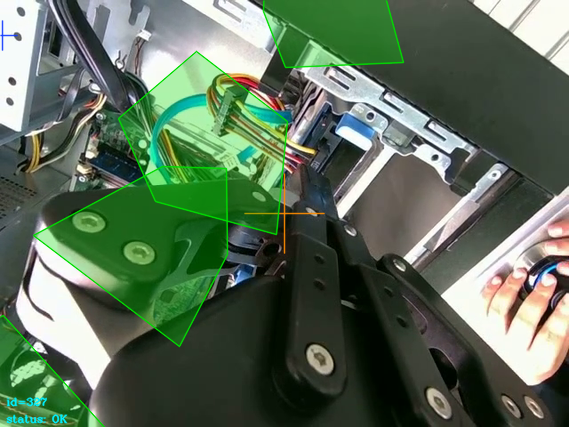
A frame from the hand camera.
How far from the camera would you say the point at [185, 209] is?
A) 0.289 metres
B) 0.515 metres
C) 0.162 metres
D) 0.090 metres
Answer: D
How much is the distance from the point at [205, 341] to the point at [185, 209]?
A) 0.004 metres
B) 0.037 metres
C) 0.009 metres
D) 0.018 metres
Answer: B
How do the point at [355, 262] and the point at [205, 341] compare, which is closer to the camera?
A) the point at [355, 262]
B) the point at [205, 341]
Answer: B
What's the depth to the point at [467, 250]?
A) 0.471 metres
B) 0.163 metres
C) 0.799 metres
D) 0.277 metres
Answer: B
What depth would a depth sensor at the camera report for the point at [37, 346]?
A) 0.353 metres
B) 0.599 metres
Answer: A
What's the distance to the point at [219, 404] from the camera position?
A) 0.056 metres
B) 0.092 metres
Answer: A
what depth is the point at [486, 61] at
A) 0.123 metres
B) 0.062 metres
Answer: A
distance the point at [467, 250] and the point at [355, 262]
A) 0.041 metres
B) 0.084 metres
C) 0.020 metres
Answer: B
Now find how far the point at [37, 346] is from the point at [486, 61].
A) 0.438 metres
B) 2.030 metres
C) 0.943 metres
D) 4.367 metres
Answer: A
